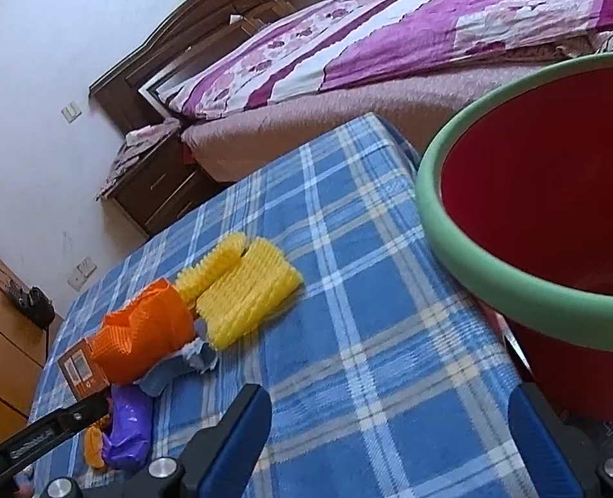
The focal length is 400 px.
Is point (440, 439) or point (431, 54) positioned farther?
point (431, 54)

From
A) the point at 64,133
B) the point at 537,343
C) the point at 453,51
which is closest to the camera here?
the point at 537,343

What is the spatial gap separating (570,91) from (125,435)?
1.391 ft

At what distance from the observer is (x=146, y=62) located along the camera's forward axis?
73.98 inches

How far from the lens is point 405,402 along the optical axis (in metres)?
0.168

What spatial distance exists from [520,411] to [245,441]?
0.253 ft

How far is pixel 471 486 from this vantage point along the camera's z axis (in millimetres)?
123

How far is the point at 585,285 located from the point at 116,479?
0.477m

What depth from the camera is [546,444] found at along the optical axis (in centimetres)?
7.1

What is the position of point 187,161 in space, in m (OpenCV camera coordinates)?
(-0.584, -0.421, 1.817)

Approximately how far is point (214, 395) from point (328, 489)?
11.3 centimetres

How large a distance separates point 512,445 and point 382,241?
16.2cm

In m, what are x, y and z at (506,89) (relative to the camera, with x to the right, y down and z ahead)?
(0.150, -0.131, 0.266)

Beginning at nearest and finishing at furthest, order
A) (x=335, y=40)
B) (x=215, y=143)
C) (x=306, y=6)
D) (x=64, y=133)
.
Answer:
1. (x=335, y=40)
2. (x=215, y=143)
3. (x=64, y=133)
4. (x=306, y=6)

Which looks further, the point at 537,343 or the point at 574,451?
the point at 537,343

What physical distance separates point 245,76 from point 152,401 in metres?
1.702

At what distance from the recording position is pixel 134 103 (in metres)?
1.905

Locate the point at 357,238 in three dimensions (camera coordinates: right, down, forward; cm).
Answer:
(3.6, -0.7, 28.0)

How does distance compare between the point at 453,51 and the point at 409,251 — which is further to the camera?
the point at 453,51

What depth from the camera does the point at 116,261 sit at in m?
2.013

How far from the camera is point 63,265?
1.836 m

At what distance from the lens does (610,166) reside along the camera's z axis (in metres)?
0.265

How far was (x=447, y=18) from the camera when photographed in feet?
2.347
